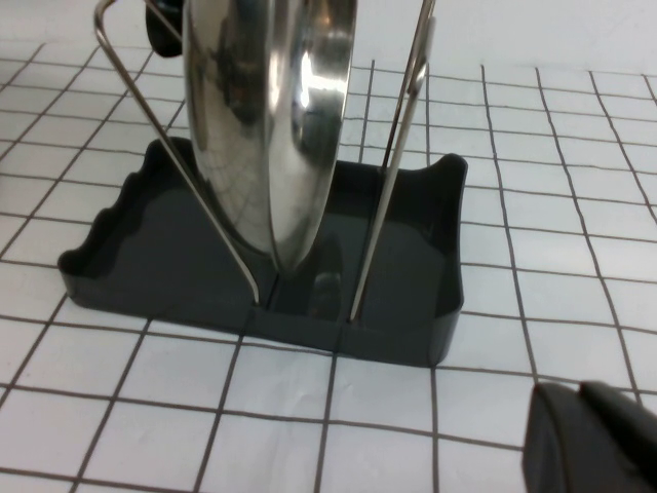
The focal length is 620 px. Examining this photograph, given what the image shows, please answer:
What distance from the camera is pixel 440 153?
48.0 centimetres

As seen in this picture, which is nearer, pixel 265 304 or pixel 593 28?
pixel 265 304

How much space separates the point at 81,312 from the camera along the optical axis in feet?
1.124

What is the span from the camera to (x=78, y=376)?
1.018 feet

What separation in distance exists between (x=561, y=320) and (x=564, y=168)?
0.528ft

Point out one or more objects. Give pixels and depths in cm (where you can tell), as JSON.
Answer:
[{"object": "shiny steel lid", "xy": [269, 122]}, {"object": "dark grey rack", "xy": [411, 308], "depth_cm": 35.9}]

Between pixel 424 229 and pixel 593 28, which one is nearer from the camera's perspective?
pixel 424 229

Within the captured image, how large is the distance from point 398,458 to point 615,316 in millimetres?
169

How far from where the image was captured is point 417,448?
295 millimetres

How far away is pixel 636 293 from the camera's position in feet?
1.259

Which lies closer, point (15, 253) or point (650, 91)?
point (15, 253)

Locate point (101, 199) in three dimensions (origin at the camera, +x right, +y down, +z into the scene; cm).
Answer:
(-14.4, -3.6, 40.9)

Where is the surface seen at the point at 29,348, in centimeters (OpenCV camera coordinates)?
(-15.0, 4.9, 32.3)

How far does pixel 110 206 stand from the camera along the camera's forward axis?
1.337 feet

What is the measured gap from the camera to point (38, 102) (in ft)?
1.573

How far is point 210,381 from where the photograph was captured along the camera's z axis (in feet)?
1.026

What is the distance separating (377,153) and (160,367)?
24.3cm

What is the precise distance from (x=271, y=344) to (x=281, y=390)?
0.029 m
